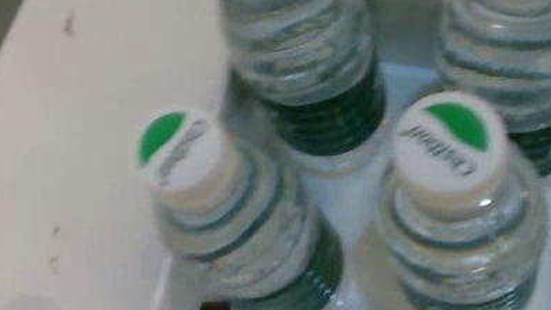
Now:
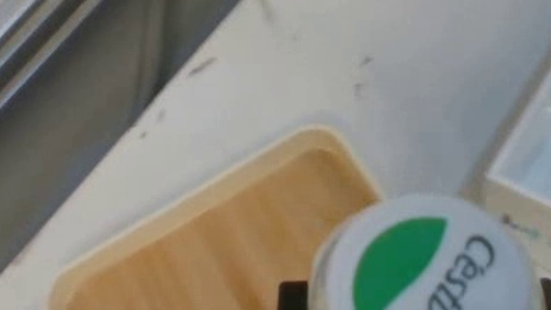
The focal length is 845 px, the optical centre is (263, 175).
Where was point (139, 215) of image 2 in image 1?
out of view
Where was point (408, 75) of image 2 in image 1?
[95, 235]
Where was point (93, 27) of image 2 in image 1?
out of view
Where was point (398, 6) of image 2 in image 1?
[74, 166]
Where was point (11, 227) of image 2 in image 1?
out of view
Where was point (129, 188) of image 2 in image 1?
out of view
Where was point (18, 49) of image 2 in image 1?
out of view
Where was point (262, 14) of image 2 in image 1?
out of view
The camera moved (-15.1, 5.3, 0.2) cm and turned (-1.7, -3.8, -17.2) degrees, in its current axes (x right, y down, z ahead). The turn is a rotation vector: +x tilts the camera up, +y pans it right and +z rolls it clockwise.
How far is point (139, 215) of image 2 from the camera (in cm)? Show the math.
In image 1: out of view, so can't triangulate
Depth ≈ 49.4 cm
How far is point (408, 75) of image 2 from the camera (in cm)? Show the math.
In image 1: (95, 235)
Lens distortion: small
Without the rotation = (95, 235) rotated by (1.7, 3.8, 17.2) degrees = (146, 166)
Disparity in x = 146 − 408 = -262 px
Pixels from centre = 146 − 263 = -117 px
Depth = (focal length × move right − pixels from centre × move ahead) ÷ disparity = (845 × (-15.1) − (-117) × 0.2) ÷ (-262) = (-12759.5 − (-23.4)) ÷ (-262) = -12736.1 ÷ (-262) = 48.6 cm
